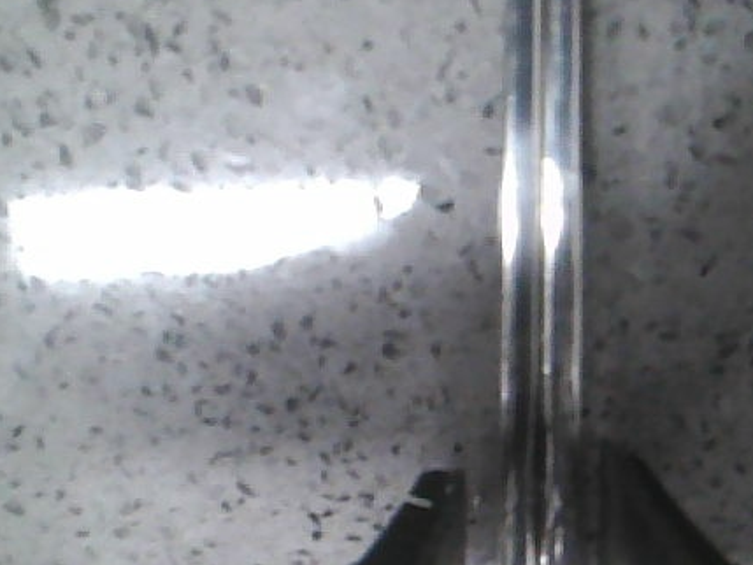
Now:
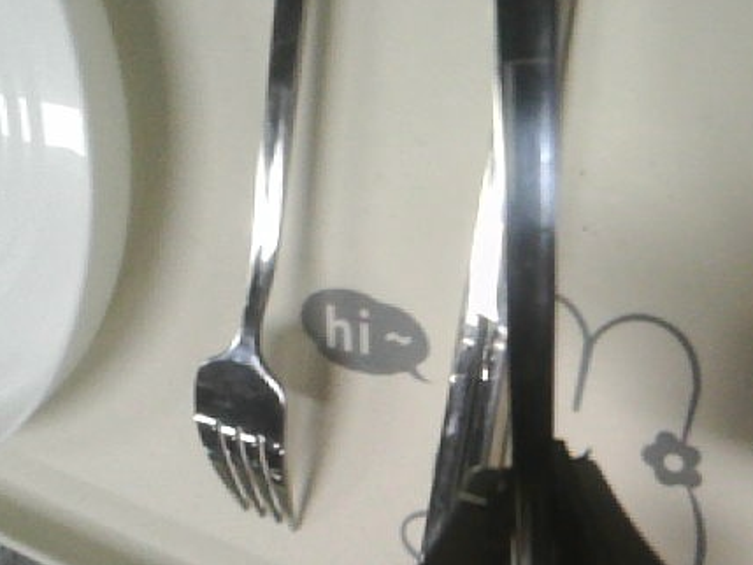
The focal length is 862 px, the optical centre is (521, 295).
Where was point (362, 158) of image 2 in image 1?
out of view
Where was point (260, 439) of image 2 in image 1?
out of view
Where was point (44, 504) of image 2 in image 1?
out of view
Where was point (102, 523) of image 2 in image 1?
out of view
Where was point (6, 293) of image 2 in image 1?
out of view
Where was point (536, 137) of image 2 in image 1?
moved
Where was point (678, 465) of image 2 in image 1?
out of view
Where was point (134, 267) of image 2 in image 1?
out of view
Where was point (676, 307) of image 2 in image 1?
out of view
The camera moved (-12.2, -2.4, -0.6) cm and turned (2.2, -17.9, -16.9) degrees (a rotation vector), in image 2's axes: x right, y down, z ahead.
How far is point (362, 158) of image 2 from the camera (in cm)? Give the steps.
In image 1: out of view, so can't triangulate
Depth by eye ≈ 18.1 cm
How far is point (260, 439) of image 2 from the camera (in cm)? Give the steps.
In image 1: out of view, so can't triangulate
Depth by eye ≈ 19.5 cm
